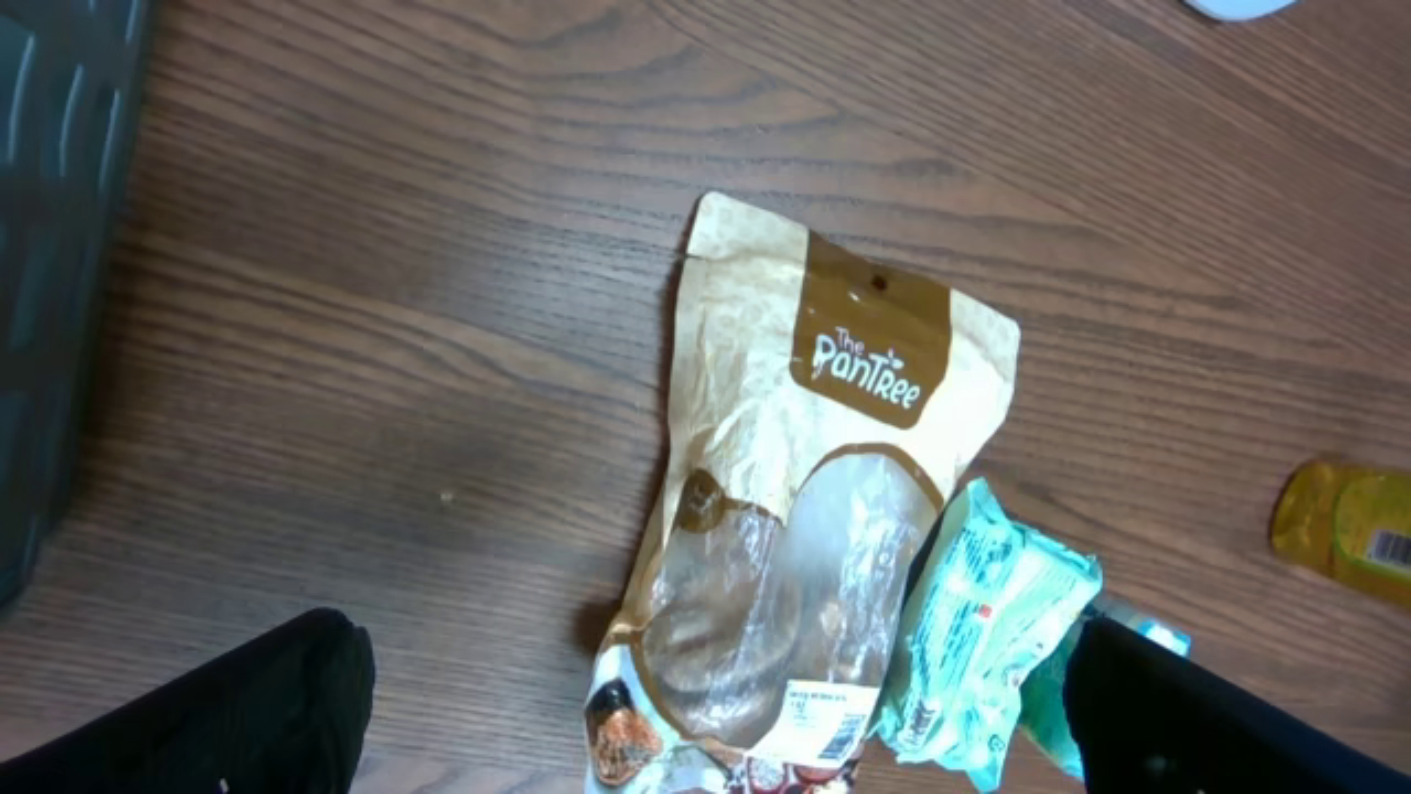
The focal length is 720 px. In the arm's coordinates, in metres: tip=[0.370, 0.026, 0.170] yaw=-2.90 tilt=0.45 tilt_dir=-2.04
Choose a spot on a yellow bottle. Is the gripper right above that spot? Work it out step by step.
Yellow bottle: at (1339, 532)
Spot straight below the gripper: (559, 431)
Offset right in the picture ≈ 0.379 m
Offset up in the picture ≈ -0.060 m
Picture right, in the arm's axes = (cos(yaw), sin(yaw)) = (cos(-2.90), sin(-2.90)) = (-0.971, -0.239)
Picture up, in the arm's axes = (-sin(yaw), cos(yaw)) = (0.239, -0.971)
Move = offset right × picture right + offset up × picture up = 0.379 × (-0.971, -0.239) + (-0.060) × (0.239, -0.971) = (-0.382, -0.032) m
Target = tip + move = (0.370, 0.026) + (-0.382, -0.032) = (-0.012, -0.006) m
Distance to move = √((-0.382)² + (-0.032)²) = 0.383 m
Lined up (within 0.02 m)? 0.383 ≥ 0.02, so no
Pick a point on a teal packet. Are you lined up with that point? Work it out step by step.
Teal packet: at (1006, 587)
Spot straight below the gripper: (559, 431)
Offset right in the picture ≈ 0.177 m
Offset up in the picture ≈ -0.067 m
Picture right, in the arm's axes = (cos(yaw), sin(yaw)) = (cos(-2.90), sin(-2.90)) = (-0.971, -0.239)
Picture up, in the arm's axes = (-sin(yaw), cos(yaw)) = (0.239, -0.971)
Move = offset right × picture right + offset up × picture up = 0.177 × (-0.971, -0.239) + (-0.067) × (0.239, -0.971) = (-0.188, 0.023) m
Target = tip + move = (0.370, 0.026) + (-0.188, 0.023) = (0.182, 0.049) m
Distance to move = √((-0.188)² + 0.023²) = 0.189 m
Lined up (within 0.02 m)? 0.189 ≥ 0.02, so no
